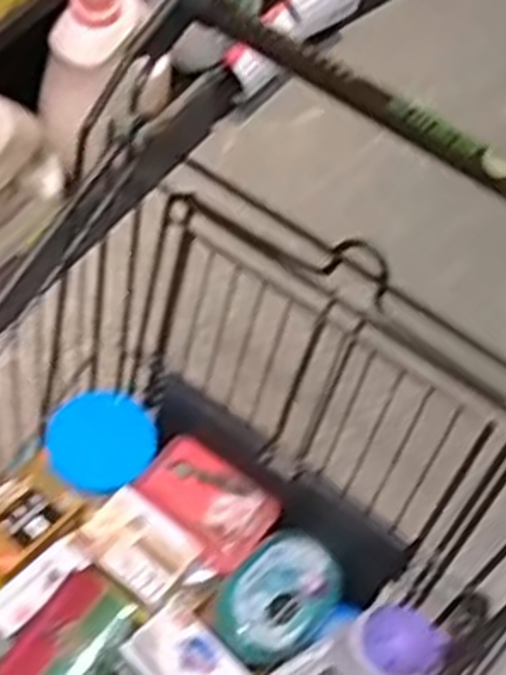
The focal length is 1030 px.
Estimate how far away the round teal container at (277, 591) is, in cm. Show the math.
Endpoints: (327, 548), (229, 649)
Physical span: about 11.9 cm
Apparent span = sqrt((327 - 229)^2 + (649 - 548)^2) = 141 px
Depth = focal length * physical span / apparent span = 1030 * 11.9 / 141 = 86.9 cm
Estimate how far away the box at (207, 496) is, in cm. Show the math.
Endpoints: (157, 455), (260, 544)
Physical span: about 12.0 cm
Apparent span = sqrt((260 - 157)^2 + (544 - 455)^2) = 136 px
Depth = focal length * physical span / apparent span = 1030 * 12.0 / 136 = 90.9 cm
